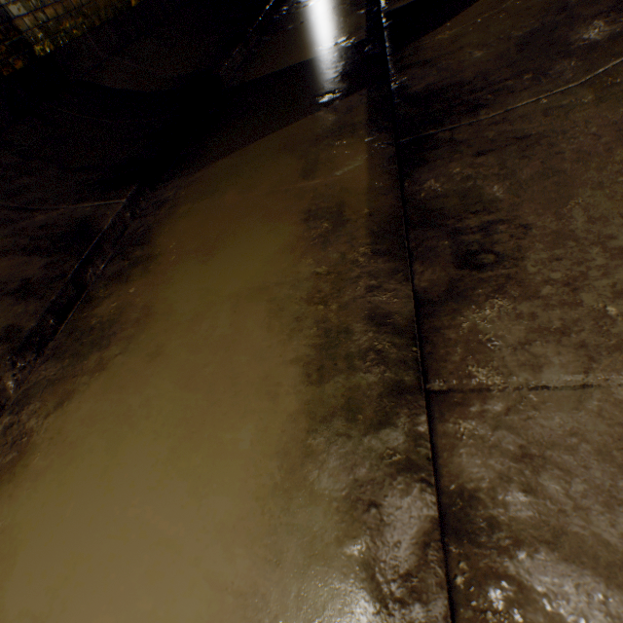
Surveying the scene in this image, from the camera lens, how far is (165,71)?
356 cm

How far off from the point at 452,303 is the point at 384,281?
322 mm

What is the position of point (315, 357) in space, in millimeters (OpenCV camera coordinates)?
(15, 157, 1058)

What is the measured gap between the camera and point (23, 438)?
1.18m

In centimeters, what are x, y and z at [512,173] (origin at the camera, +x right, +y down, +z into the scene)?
(73, -50, 113)

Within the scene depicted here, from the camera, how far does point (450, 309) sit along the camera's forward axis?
89cm

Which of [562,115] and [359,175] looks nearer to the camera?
[562,115]

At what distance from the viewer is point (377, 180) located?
5.18ft

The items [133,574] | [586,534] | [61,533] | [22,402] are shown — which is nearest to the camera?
[586,534]

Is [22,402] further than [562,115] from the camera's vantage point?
Yes

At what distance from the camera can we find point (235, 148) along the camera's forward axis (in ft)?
7.51

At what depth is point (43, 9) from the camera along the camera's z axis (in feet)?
9.86

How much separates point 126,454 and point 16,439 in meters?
0.54

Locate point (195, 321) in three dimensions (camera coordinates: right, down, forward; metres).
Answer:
(-0.49, 0.04, 1.32)

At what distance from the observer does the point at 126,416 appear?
1120 mm

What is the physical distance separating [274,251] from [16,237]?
5.57ft

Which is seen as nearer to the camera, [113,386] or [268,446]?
[268,446]

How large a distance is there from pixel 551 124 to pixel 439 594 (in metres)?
1.55

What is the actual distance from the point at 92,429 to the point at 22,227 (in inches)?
64.1

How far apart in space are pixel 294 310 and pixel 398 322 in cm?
40

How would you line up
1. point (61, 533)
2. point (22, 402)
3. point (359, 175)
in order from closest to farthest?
1. point (61, 533)
2. point (22, 402)
3. point (359, 175)

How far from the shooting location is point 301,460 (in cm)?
87

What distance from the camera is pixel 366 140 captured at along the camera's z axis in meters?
1.85
